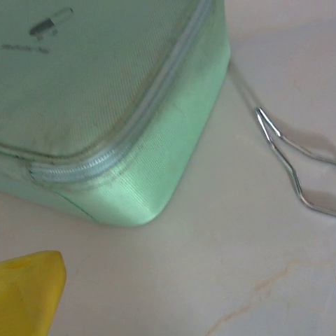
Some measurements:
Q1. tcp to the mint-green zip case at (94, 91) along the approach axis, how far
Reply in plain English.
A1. To be level with the mint-green zip case at (94, 91), the gripper must still advance 9.5 cm.

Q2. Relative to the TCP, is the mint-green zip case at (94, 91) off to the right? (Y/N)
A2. N.

